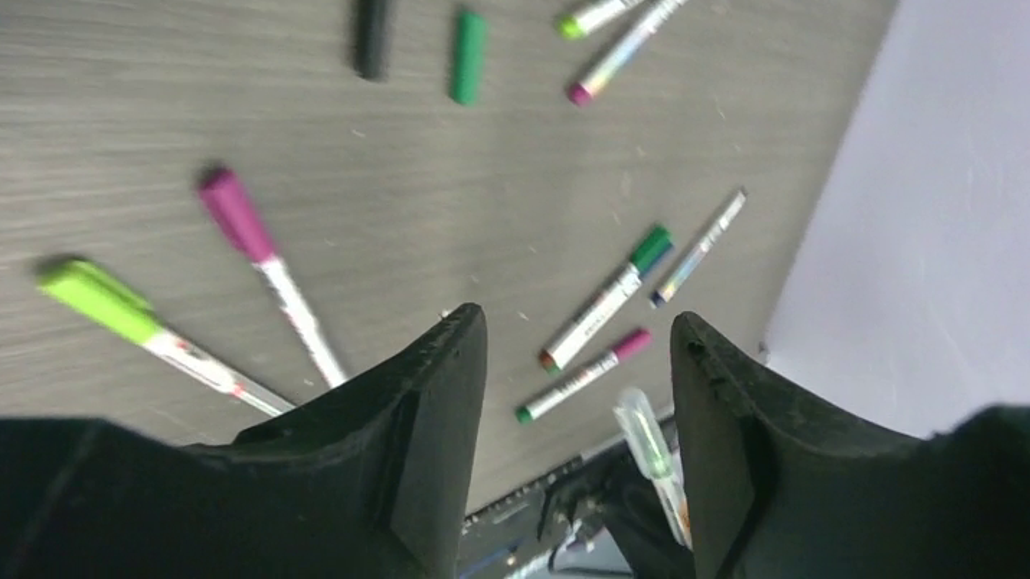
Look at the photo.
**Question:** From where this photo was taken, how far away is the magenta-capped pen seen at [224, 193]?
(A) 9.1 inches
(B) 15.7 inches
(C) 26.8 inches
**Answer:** A

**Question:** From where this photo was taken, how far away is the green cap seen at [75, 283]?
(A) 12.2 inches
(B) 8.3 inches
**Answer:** B

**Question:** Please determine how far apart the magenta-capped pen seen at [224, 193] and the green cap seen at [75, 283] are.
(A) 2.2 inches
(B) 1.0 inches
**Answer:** A

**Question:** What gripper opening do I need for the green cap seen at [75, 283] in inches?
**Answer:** 0.6 inches

